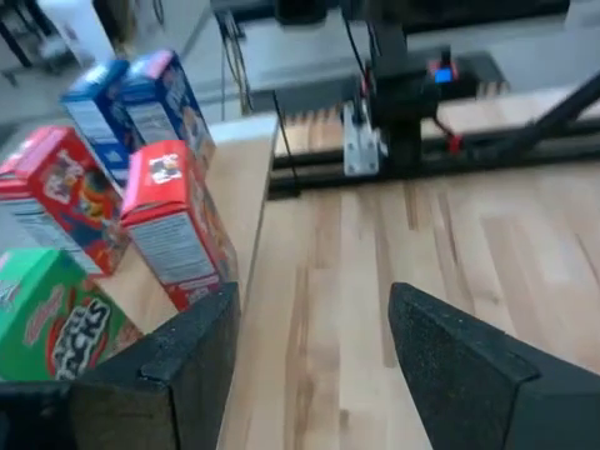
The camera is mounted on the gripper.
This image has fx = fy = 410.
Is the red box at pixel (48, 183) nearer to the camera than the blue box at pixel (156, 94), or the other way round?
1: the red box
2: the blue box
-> 1: the red box
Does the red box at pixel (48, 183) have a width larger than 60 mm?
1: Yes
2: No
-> 1: Yes
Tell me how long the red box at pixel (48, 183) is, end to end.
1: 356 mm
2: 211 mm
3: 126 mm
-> 3: 126 mm
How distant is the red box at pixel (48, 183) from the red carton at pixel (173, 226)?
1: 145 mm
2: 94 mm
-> 1: 145 mm
